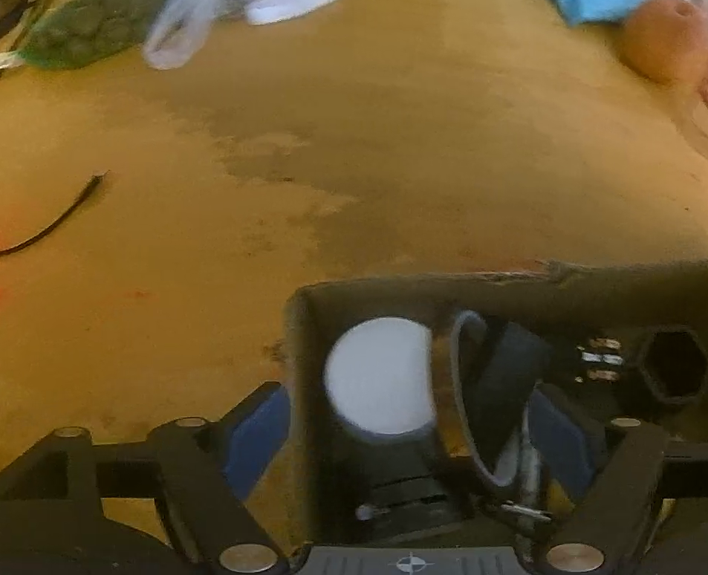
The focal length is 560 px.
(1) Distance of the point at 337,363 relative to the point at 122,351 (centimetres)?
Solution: approx. 15.8 centimetres
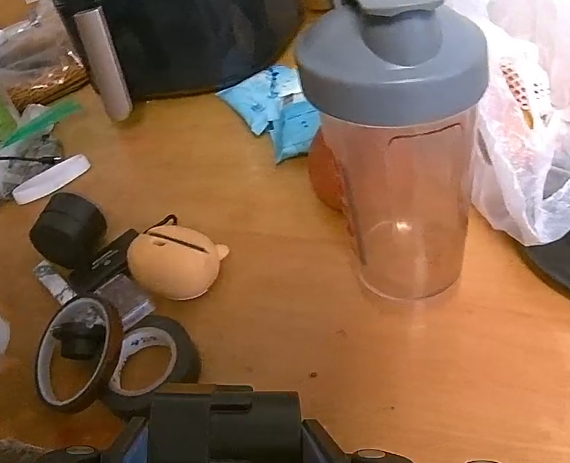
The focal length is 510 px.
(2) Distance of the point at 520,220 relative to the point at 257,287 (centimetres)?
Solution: approx. 18.6 centimetres
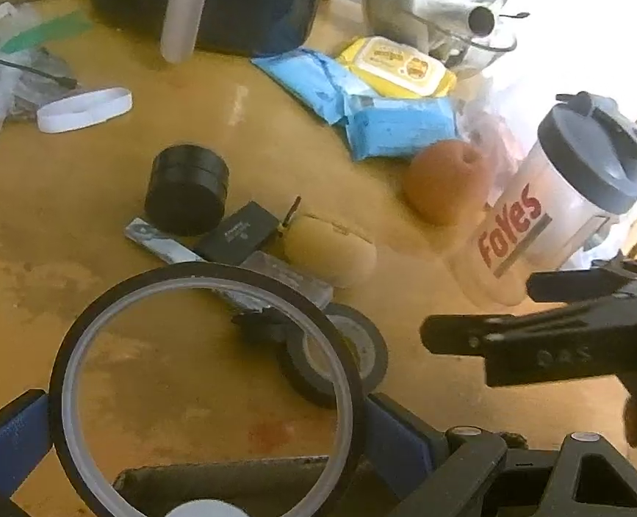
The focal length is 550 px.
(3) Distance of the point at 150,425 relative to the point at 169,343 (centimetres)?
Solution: approx. 5.9 centimetres
